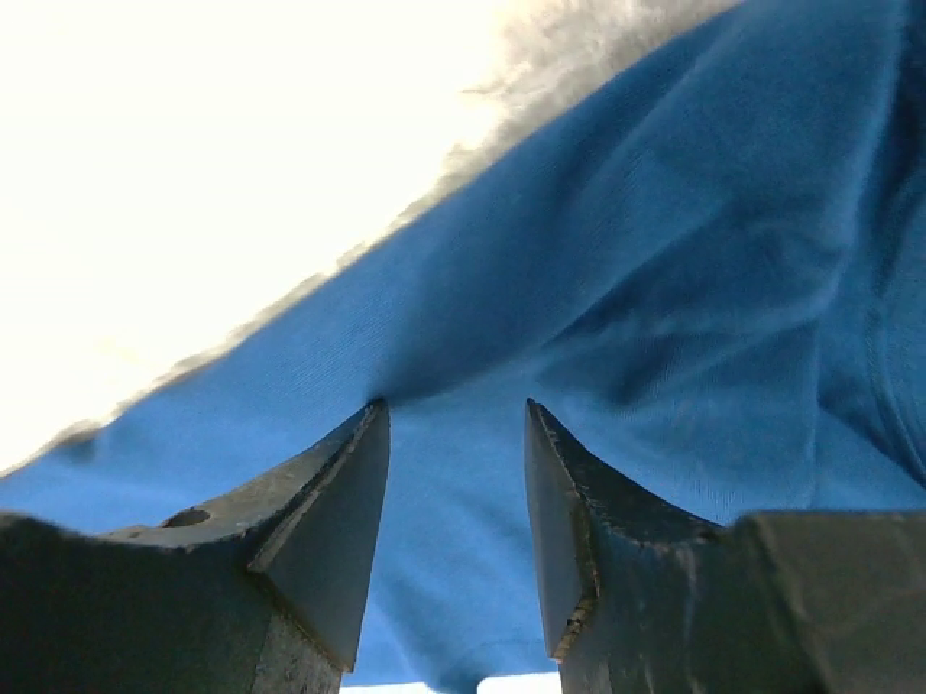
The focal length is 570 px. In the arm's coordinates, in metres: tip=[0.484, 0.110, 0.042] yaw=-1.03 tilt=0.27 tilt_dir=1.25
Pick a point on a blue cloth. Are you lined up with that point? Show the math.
Blue cloth: at (686, 271)
Where the gripper would land: (459, 398)
Offset right in the picture ~ 0.051 m
Offset up in the picture ~ 0.043 m
Picture right, in the arm's axes = (cos(yaw), sin(yaw)) = (cos(-1.03), sin(-1.03)) = (0.515, -0.857)
Picture up, in the arm's axes = (-sin(yaw), cos(yaw)) = (0.857, 0.515)
Move = offset right * picture right + offset up * picture up = 0.051 * (0.515, -0.857) + 0.043 * (0.857, 0.515) = (0.063, -0.022) m
Goal = tip + move = (0.484, 0.110) + (0.063, -0.022) = (0.547, 0.088) m
Length of the move = sqrt(0.063**2 + (-0.022)**2) = 0.067 m
Lined up (within 0.02 m)? 0.067 >= 0.02, so no
